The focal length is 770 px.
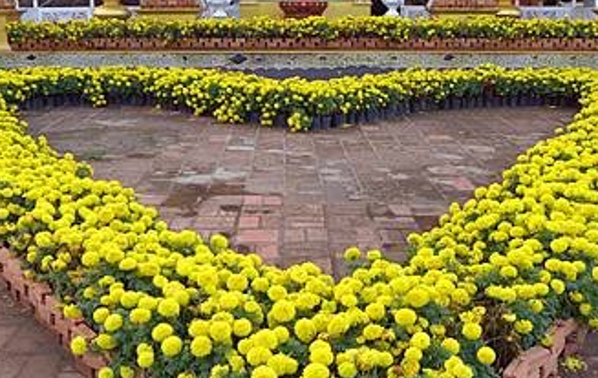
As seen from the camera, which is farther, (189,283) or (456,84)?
(456,84)

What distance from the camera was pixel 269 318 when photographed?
2.43 metres

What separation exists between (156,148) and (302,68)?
4514mm

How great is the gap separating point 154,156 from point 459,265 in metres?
3.83

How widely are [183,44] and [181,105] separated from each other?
2.19 meters

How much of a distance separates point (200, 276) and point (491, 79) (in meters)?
7.00

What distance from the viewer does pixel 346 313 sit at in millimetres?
2385

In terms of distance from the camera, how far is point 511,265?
2849mm

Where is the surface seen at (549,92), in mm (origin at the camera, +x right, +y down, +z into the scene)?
(2950, -1144, 9093)

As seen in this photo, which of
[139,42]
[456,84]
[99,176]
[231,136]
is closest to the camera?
[99,176]

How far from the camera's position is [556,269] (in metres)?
2.89

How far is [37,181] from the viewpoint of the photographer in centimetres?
390

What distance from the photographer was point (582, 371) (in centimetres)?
297

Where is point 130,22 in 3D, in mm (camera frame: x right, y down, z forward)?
(-2317, -2292, 10528)

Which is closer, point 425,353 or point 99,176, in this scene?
point 425,353

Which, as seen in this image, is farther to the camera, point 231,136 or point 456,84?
point 456,84

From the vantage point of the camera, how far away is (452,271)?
9.60ft

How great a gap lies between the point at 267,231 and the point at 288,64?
661cm

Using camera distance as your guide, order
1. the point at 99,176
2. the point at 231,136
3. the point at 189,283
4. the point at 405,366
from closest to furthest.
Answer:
the point at 405,366 < the point at 189,283 < the point at 99,176 < the point at 231,136

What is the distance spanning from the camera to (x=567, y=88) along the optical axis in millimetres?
8992

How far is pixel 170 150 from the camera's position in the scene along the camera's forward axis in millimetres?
6500

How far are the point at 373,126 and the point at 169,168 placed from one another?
2545mm

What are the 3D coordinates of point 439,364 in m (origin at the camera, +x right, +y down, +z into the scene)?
(0.41, 0.52, 2.31)
